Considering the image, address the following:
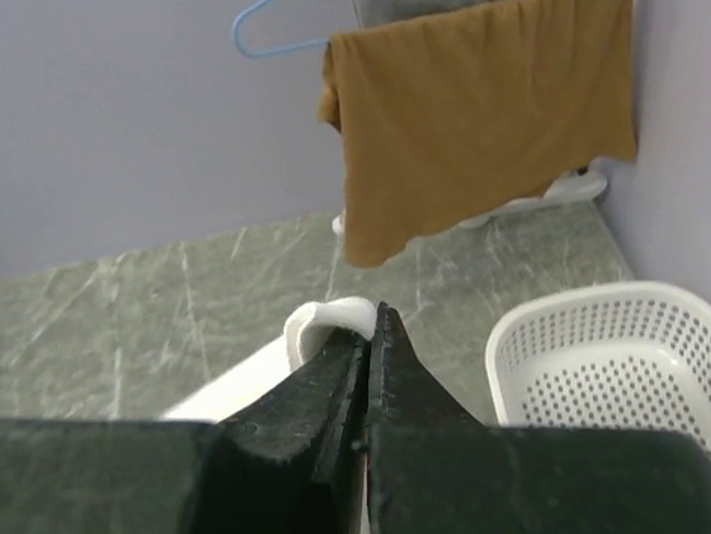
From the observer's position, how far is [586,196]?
30.78 inches

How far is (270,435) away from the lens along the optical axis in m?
0.07

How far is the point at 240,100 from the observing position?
0.71 m

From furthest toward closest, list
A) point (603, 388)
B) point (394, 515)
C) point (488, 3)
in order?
point (603, 388) → point (488, 3) → point (394, 515)

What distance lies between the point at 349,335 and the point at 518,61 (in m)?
0.51

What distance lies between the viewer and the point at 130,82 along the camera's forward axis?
0.68 metres

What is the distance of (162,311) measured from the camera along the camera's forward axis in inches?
31.33

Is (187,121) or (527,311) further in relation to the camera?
(187,121)

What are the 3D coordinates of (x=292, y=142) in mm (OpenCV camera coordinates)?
(-81, -161, 769)

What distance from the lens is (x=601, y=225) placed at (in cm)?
75.7

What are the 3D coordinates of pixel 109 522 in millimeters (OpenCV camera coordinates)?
(-13, 13, 32)

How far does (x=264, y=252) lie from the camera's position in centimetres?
82.9

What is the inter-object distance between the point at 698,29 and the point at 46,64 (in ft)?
2.18

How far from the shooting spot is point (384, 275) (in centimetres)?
76.9

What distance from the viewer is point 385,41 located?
485mm

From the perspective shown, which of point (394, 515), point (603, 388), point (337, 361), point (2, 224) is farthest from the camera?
point (2, 224)

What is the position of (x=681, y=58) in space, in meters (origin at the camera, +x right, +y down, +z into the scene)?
(0.314, -0.201, 0.542)

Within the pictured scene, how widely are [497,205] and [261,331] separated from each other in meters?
0.33

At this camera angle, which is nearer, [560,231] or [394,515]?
[394,515]

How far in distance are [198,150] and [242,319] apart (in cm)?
22.2

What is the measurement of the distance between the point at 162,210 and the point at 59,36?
0.864ft

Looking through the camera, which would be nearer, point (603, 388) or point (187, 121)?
point (603, 388)

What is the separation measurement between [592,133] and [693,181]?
0.13 m
